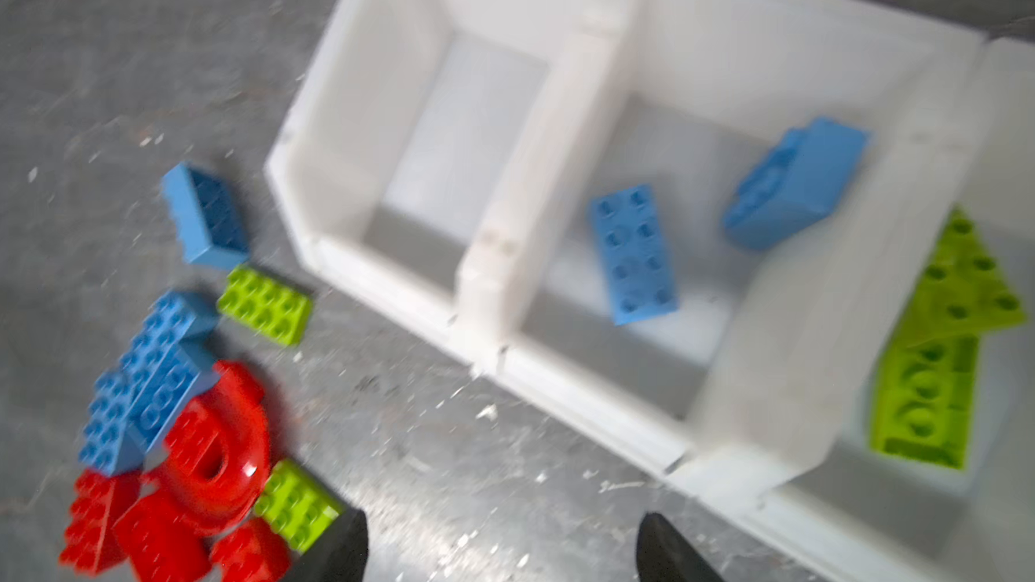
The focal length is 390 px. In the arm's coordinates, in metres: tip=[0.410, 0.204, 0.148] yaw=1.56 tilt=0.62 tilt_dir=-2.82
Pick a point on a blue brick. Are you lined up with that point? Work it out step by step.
Blue brick: at (197, 194)
Going straight down, the gripper lands at: (552, 426)
Gap right in the image ≈ -0.234 m
Gap up in the image ≈ 0.140 m
Image right, in the arm's axes = (cos(yaw), sin(yaw)) = (cos(1.56), sin(1.56)) = (0.011, 1.000)
Image up, in the arm's axes = (-sin(yaw), cos(yaw)) = (-1.000, 0.011)
Move = gap right · image right + gap up · image up = -0.234 · (0.011, 1.000) + 0.140 · (-1.000, 0.011) = (-0.143, -0.232) m
Goal = tip + move = (0.410, 0.204) + (-0.143, -0.232) = (0.267, -0.028) m
Distance to move = √((-0.143)² + (-0.232)²) = 0.273 m
Lined up (within 0.02 m)? 0.273 ≥ 0.02, so no
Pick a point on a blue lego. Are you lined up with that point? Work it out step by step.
Blue lego: at (791, 189)
Going straight down, the gripper lands at: (552, 426)
Gap right in the image ≈ 0.098 m
Gap up in the image ≈ 0.096 m
Image right, in the arm's axes = (cos(yaw), sin(yaw)) = (cos(1.56), sin(1.56)) = (0.011, 1.000)
Image up, in the arm's axes = (-sin(yaw), cos(yaw)) = (-1.000, 0.011)
Move = gap right · image right + gap up · image up = 0.098 · (0.011, 1.000) + 0.096 · (-1.000, 0.011) = (-0.095, 0.099) m
Goal = tip + move = (0.410, 0.204) + (-0.095, 0.099) = (0.315, 0.303) m
Distance to move = √((-0.095)² + 0.099²) = 0.137 m
Lined up (within 0.02 m)? 0.137 ≥ 0.02, so no
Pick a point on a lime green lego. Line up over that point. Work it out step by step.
Lime green lego: at (258, 303)
Going straight down, the gripper lands at: (552, 426)
Gap right in the image ≈ -0.199 m
Gap up in the image ≈ 0.073 m
Image right, in the arm's axes = (cos(yaw), sin(yaw)) = (cos(1.56), sin(1.56)) = (0.011, 1.000)
Image up, in the arm's axes = (-sin(yaw), cos(yaw)) = (-1.000, 0.011)
Move = gap right · image right + gap up · image up = -0.199 · (0.011, 1.000) + 0.073 · (-1.000, 0.011) = (-0.075, -0.198) m
Goal = tip + move = (0.410, 0.204) + (-0.075, -0.198) = (0.335, 0.006) m
Distance to move = √((-0.075)² + (-0.198)²) = 0.212 m
Lined up to begin with (within 0.02 m)? 0.212 ≥ 0.02, so no
